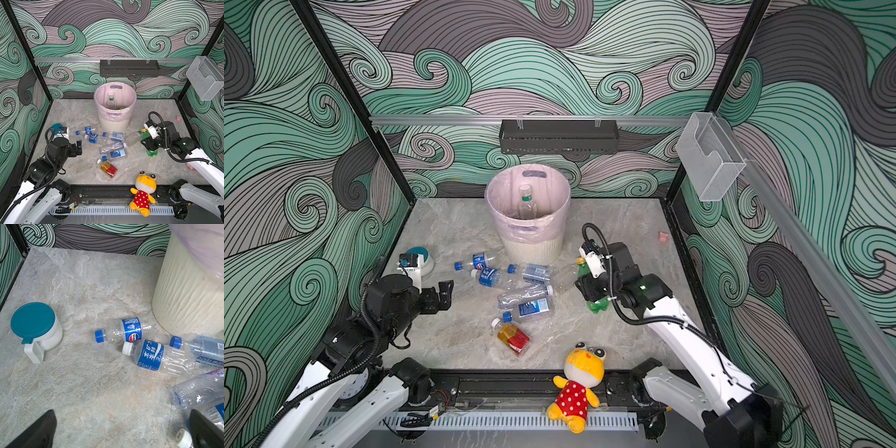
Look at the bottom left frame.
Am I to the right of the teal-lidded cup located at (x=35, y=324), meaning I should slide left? Yes.
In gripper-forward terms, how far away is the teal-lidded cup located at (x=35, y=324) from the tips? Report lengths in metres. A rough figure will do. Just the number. 0.21
